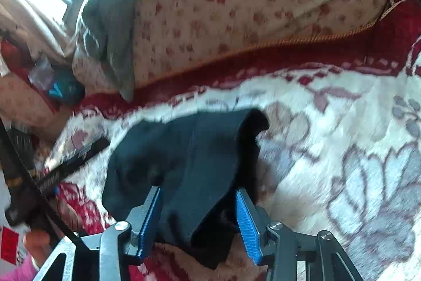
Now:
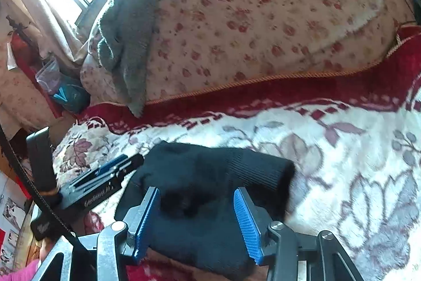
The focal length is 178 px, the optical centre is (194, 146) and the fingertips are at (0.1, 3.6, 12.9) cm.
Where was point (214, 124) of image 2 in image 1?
[198, 98]
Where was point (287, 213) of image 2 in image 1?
[269, 190]
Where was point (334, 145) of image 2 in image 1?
[324, 112]
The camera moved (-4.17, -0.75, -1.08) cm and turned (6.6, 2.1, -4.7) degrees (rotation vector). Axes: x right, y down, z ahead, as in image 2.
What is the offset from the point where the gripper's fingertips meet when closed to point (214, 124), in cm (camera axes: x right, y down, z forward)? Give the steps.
Same point in image 1: (198, 98)
Lens distortion: small
With the camera's turn undone = (198, 98) rotated by (-6.6, -2.1, 4.7) degrees = (194, 120)
Shift in x = 194 - 214 = -20 px
Pixels from centre = 194 - 194 = 0 px
Depth = (focal length * move right - pixels from centre * move ahead) / shift = (178 * (-4.17) - 0 * (-1.08)) / (-20) = (-742.26 - 0) / (-20) = -742.26 / (-20) = 37.1 cm
Right of the camera = (x - centre x) * depth / focal length = (214 - 194) * 37.1 / 178 = 4.2 cm
Down from the camera = (y - centre y) * depth / focal length = (124 - 146) * 37.1 / 178 = -4.6 cm
Offset = (right, down, depth) - fingertips = (4.2, -4.6, 37.1) - (0.1, 3.6, 12.9) = (4.1, -8.2, 24.2) cm
Would the fingertips close on that exact spot? no
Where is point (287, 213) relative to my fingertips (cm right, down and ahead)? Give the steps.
Same point in image 1: (269, 190)
Lens distortion: too large to triangulate
Depth ≈ 17.3 cm
Right of the camera ≈ 10.7 cm
Down from the camera ≈ 7.7 cm
Offset = (right, down, depth) - fingertips = (10.7, 7.7, 17.3) - (0.1, 3.6, 12.9) = (10.6, 4.1, 4.4) cm
Would the fingertips close on that exact spot? no
